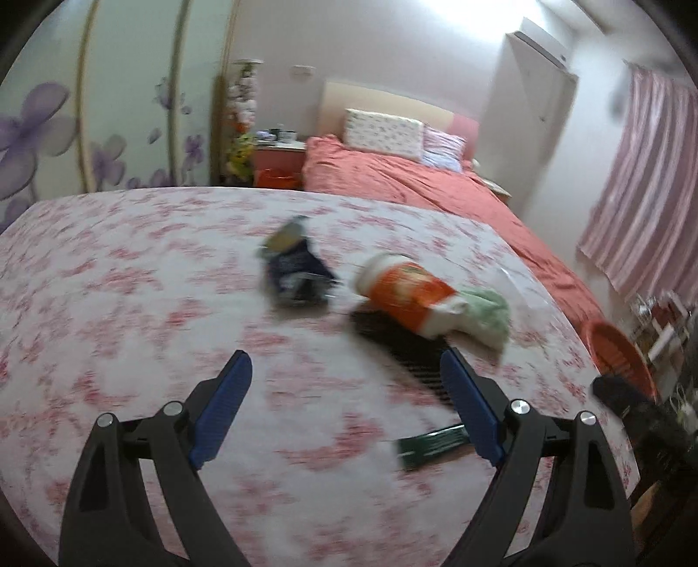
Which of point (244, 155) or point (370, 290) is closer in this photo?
point (370, 290)

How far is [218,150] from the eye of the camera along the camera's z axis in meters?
1.923

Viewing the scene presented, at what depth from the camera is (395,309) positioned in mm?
212

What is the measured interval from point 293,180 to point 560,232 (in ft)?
9.020

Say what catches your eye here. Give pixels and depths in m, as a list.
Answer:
- dark blue crumpled wrapper (294, 271): 0.245 m
- pale green crumpled wad (487, 316): 0.236 m
- pink floral-clothed table (131, 305): 0.192 m
- orange-and-white paper cup (403, 294): 0.211 m

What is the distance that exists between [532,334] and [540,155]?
10.738ft

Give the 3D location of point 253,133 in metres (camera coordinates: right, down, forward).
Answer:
(-0.788, -1.275, 1.895)

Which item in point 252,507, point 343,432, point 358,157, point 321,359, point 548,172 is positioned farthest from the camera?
point 548,172

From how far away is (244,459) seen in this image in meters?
0.130

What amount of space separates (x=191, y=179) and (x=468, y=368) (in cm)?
203.6

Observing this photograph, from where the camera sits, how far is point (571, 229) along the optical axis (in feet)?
6.735

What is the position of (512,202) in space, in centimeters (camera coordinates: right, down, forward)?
(197.8, -100.2, 267.0)

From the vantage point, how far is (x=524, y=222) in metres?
2.748

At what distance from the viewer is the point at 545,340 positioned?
0.264 metres

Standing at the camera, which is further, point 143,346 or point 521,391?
point 521,391

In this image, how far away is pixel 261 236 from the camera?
1.033 feet

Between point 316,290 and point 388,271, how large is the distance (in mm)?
66

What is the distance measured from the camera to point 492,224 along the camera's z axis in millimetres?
1311
